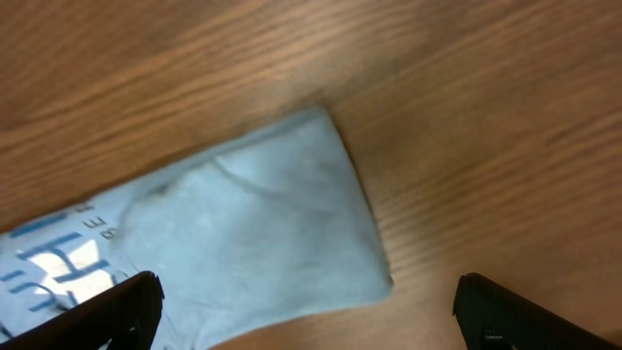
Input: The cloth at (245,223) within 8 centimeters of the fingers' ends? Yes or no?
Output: no
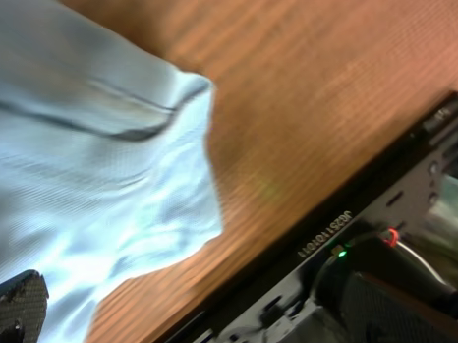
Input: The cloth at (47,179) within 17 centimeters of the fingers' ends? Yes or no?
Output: yes
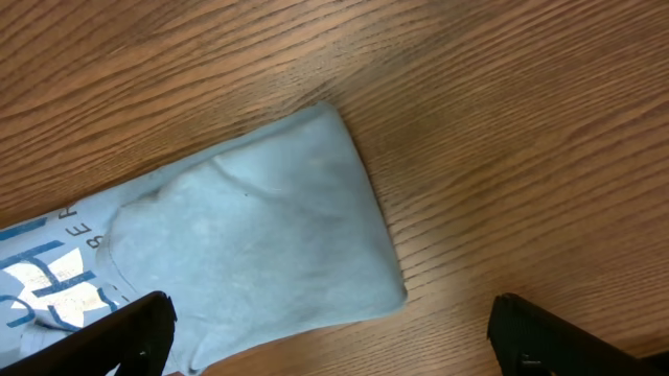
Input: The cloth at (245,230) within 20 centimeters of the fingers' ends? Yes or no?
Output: yes
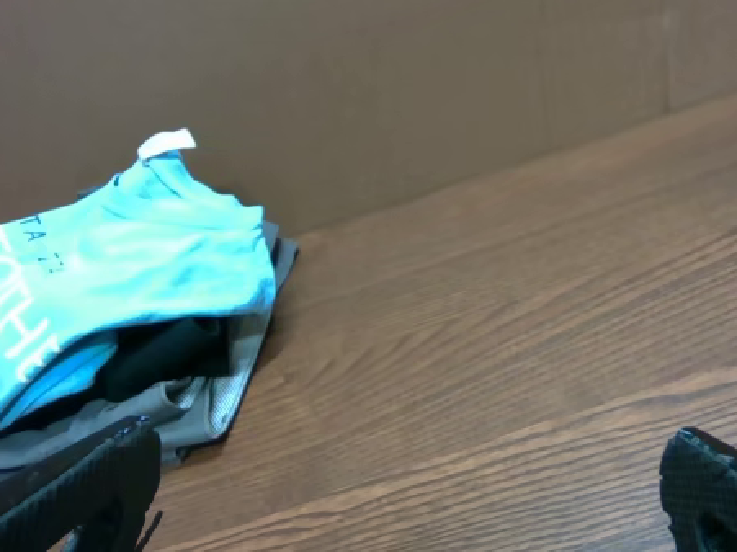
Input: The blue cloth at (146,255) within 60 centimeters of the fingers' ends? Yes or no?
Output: yes
